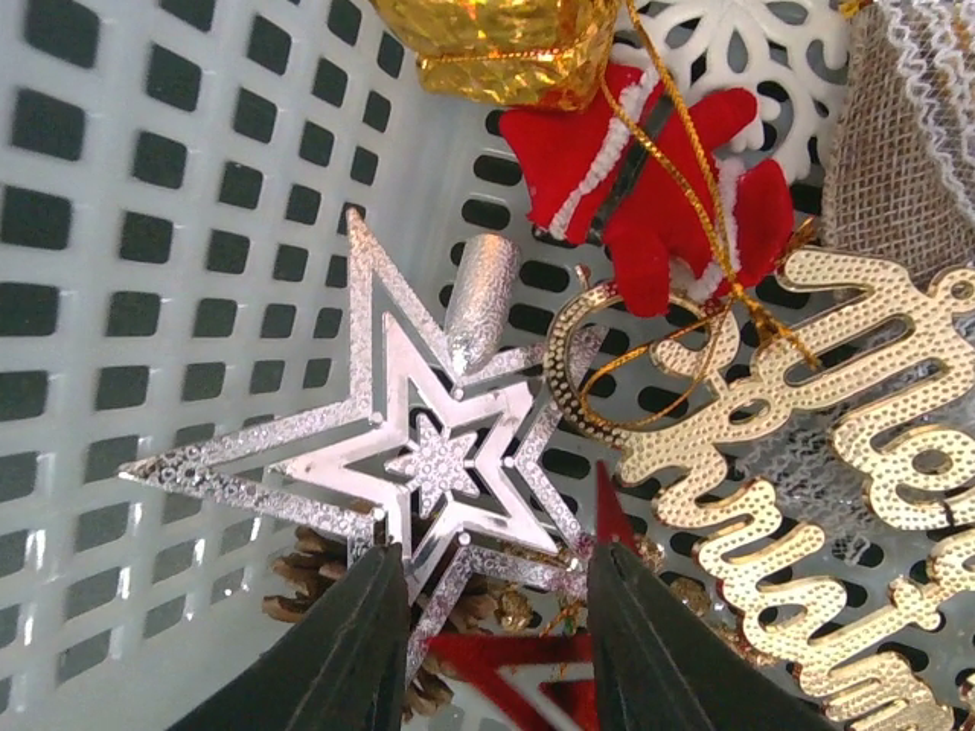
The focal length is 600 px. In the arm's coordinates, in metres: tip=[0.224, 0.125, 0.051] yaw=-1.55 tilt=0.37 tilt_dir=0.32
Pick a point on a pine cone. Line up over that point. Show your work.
Pine cone: at (305, 571)
Where the gripper would land: (506, 543)
Error right in the picture ≈ -0.037 m
Error up in the picture ≈ -0.005 m
Picture right, in the arm's axes = (cos(yaw), sin(yaw)) = (cos(-1.55), sin(-1.55)) = (0.021, -1.000)
Picture up, in the arm's axes = (-sin(yaw), cos(yaw)) = (1.000, 0.021)
Move = error right * picture right + error up * picture up = -0.037 * (0.021, -1.000) + (-0.005) * (1.000, 0.021) = (-0.006, 0.037) m
Goal = tip + move = (0.224, 0.125) + (-0.006, 0.037) = (0.218, 0.162) m
Distance to move = sqrt((-0.006)^2 + 0.037^2) = 0.037 m
Lined up before moving (within 0.02 m)? 0.037 >= 0.02, so no
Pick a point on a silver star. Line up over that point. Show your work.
Silver star: at (444, 463)
Where the gripper would land: (506, 543)
Error right in the picture ≈ -0.012 m
Error up in the picture ≈ 0.014 m
Picture right, in the arm's axes = (cos(yaw), sin(yaw)) = (cos(-1.55), sin(-1.55)) = (0.021, -1.000)
Picture up, in the arm's axes = (-sin(yaw), cos(yaw)) = (1.000, 0.021)
Move = error right * picture right + error up * picture up = -0.012 * (0.021, -1.000) + 0.014 * (1.000, 0.021) = (0.014, 0.012) m
Goal = tip + move = (0.224, 0.125) + (0.014, 0.012) = (0.238, 0.137) m
Distance to move = sqrt(0.014^2 + 0.012^2) = 0.018 m
Lined up before moving (within 0.02 m)? 0.018 < 0.02, so yes
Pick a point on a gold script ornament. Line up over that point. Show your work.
Gold script ornament: at (898, 344)
Where the gripper would land: (506, 543)
Error right in the picture ≈ 0.069 m
Error up in the picture ≈ 0.036 m
Picture right, in the arm's axes = (cos(yaw), sin(yaw)) = (cos(-1.55), sin(-1.55)) = (0.021, -1.000)
Picture up, in the arm's axes = (-sin(yaw), cos(yaw)) = (1.000, 0.021)
Move = error right * picture right + error up * picture up = 0.069 * (0.021, -1.000) + 0.036 * (1.000, 0.021) = (0.037, -0.068) m
Goal = tip + move = (0.224, 0.125) + (0.037, -0.068) = (0.261, 0.057) m
Distance to move = sqrt(0.037^2 + (-0.068)^2) = 0.077 m
Lined up before moving (within 0.02 m)? 0.077 >= 0.02, so no
